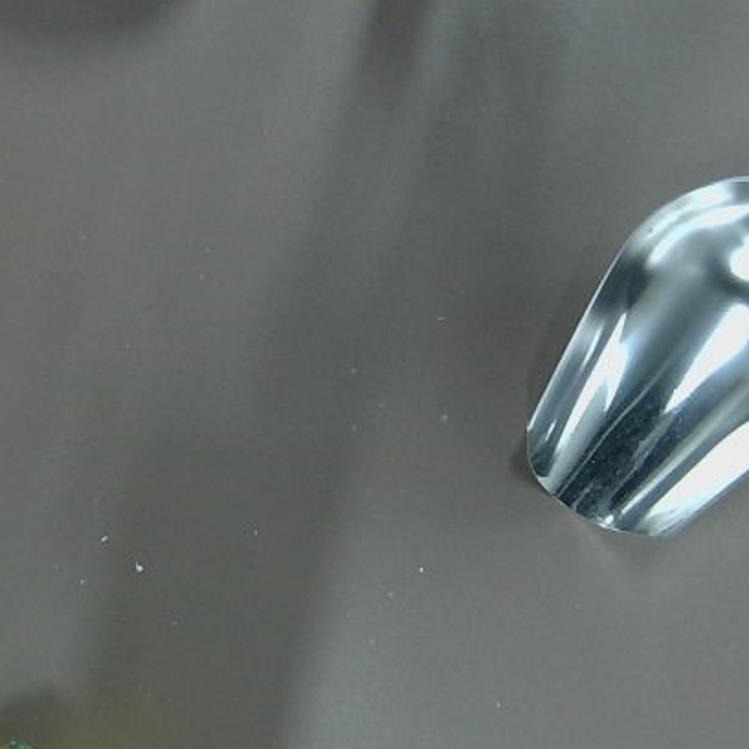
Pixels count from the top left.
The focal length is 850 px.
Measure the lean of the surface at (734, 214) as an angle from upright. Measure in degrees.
About 45 deg
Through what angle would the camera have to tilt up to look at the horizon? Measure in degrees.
About 85 deg
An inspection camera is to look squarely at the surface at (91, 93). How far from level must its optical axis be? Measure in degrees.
About 90 deg
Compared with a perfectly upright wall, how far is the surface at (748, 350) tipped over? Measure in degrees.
About 78 deg
